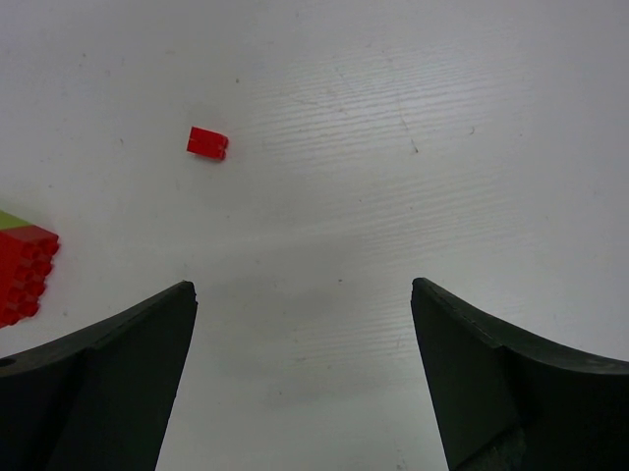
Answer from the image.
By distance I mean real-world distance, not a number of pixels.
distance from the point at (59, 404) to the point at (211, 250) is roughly 19.7 centimetres
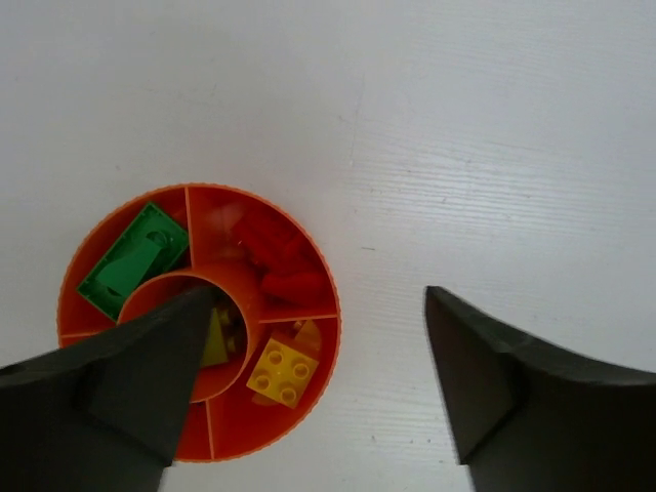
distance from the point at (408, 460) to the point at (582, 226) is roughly 22.6 centimetres
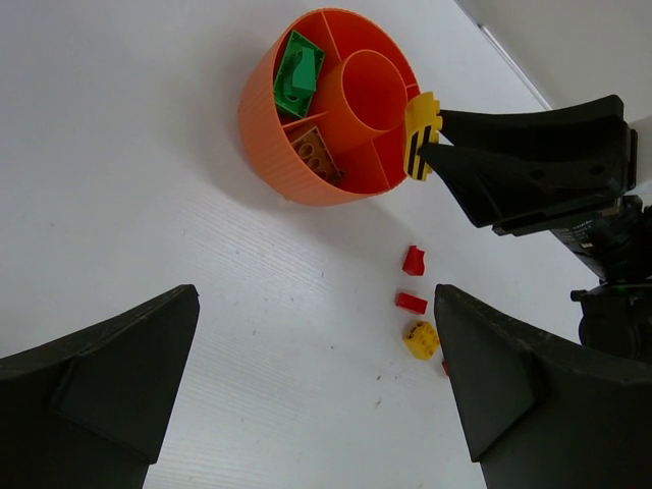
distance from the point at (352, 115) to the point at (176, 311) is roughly 19.9 centimetres
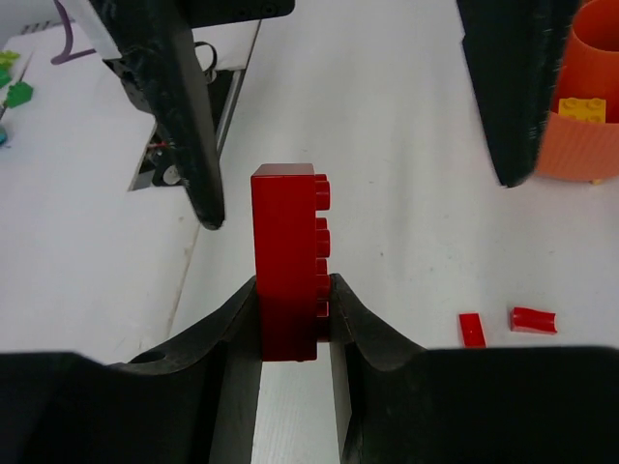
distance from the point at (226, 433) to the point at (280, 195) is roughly 6.5 centimetres
